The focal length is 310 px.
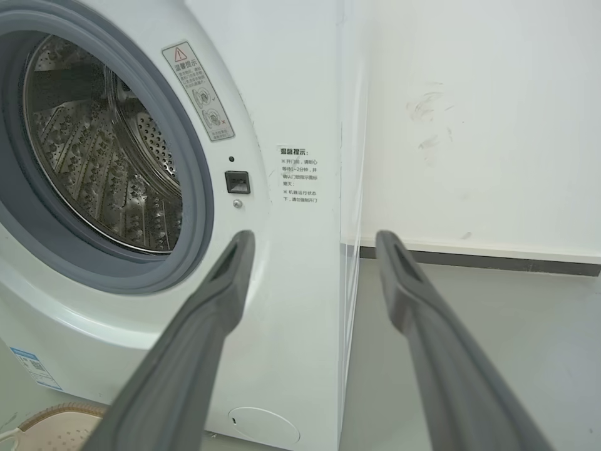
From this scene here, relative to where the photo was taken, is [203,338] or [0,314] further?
[0,314]

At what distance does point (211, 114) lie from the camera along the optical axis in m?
0.27

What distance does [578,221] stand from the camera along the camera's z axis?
78.0cm

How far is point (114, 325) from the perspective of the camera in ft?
1.52

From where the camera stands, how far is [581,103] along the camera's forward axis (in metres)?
0.66

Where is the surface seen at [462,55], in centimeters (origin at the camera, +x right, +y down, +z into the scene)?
(37.2, -39.2, 68.5)

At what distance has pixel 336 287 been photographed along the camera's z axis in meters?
0.31

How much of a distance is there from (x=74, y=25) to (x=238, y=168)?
18.1cm

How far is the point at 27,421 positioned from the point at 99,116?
22.60 inches

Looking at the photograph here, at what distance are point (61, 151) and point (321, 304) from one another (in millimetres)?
597

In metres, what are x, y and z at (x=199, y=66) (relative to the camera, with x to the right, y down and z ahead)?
(-0.082, -0.130, 0.250)

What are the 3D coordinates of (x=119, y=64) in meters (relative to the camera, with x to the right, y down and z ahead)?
(-0.154, -0.138, 0.261)

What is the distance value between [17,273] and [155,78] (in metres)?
0.41

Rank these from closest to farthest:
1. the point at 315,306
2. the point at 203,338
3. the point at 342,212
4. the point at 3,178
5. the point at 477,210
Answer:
the point at 203,338, the point at 342,212, the point at 315,306, the point at 3,178, the point at 477,210

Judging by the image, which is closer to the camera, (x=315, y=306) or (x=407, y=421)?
(x=315, y=306)

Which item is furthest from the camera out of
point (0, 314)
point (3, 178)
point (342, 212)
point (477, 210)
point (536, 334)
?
point (477, 210)

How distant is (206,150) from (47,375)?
0.61m

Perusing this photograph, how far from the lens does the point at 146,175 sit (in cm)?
70.5

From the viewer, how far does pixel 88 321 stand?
0.47m

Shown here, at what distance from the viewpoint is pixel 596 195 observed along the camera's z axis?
2.436 feet

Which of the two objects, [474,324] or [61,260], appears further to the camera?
[474,324]

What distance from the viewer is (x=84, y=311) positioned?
0.47 meters

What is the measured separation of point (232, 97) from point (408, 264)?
21.9 centimetres
